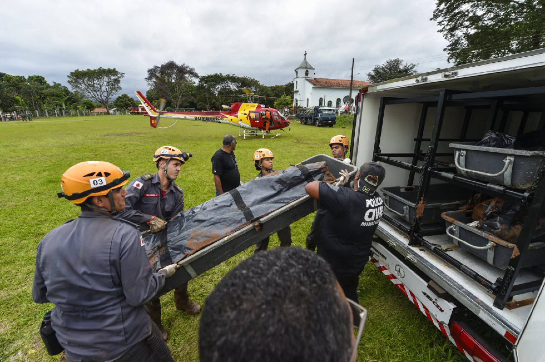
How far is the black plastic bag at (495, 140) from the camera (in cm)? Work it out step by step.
Edge pixels: (478, 142), (513, 146)
Physical span ≈ 35.0 cm
Span in pixels = √((513 − 478)² + (146 − 142)²) = 35 px
Focal length ≈ 230 px
Depth = focal length × physical span ÷ span in pixels = 230 × 35.0 ÷ 35 = 230.0 cm
